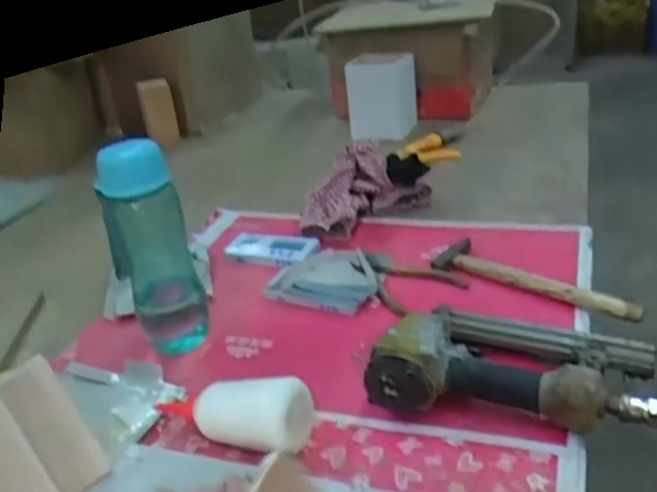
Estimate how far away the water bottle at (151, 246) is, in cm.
71.0
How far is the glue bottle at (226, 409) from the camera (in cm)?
60.4
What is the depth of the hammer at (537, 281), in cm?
75.9
